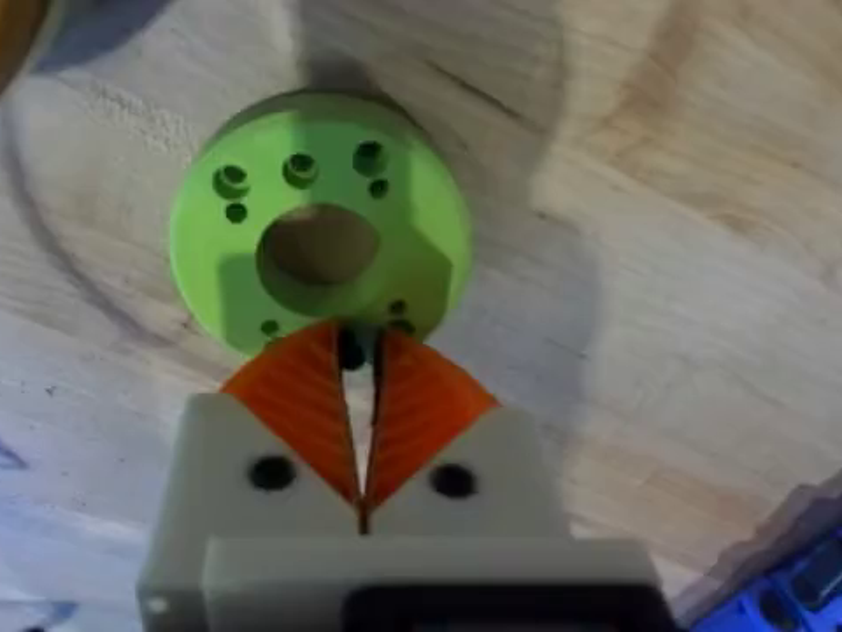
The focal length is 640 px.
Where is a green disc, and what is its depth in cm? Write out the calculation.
Position in the image: (321, 225)
Endpoints: (170, 234), (465, 206)
Size in pixels = √((465 − 170)² + (234 − 206)²) = 296 px
Actual size ≈ 8.4 cm
Distance from the camera = focal length × actual size / size in pixels = 640 × 8.4 / 296 = 18.2 cm
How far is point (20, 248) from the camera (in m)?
0.21
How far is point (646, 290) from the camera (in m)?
0.22
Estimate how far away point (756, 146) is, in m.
0.19
